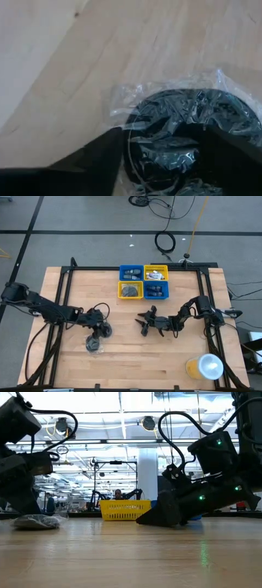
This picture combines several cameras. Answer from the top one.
1. What's the distance between the gripper's fingertips and the wrapped disc near 196,142?
~2.1 cm
